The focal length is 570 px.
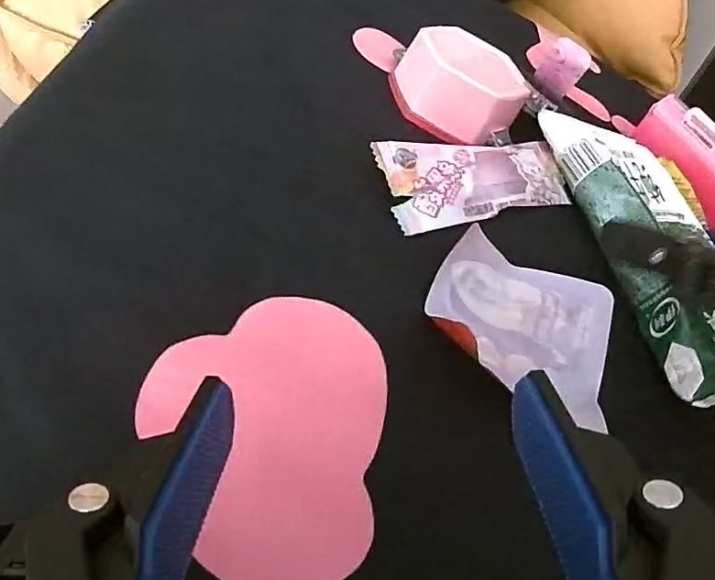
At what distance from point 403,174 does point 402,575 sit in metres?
0.145

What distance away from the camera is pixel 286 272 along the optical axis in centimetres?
17.7

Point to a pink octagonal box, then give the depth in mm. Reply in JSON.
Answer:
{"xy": [455, 79], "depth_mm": 240}

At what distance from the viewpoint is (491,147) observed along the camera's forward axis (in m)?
0.252

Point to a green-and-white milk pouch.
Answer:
[638, 216]

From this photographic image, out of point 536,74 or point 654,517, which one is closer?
point 654,517

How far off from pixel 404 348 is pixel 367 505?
0.179ft

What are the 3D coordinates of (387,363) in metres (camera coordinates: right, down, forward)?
(0.009, 0.023, 0.172)

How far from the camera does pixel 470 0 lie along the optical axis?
1.277 ft

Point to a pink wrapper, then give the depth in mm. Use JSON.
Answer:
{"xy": [468, 184], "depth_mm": 229}

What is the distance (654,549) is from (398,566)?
0.269 ft

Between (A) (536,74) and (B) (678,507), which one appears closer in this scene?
(B) (678,507)

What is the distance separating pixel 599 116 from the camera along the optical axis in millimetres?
365

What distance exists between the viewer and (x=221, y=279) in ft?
0.545

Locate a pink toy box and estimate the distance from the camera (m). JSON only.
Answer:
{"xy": [707, 161], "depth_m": 0.301}

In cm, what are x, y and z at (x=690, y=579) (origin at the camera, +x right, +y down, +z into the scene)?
(4.2, 3.8, 5.6)

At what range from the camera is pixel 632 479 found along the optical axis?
0.080 metres

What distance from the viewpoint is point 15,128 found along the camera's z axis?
0.537 feet

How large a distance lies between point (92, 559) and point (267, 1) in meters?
0.289

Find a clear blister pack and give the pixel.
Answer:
(523, 317)

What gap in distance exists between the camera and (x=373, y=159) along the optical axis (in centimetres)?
22.9

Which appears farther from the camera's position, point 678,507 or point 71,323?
point 71,323
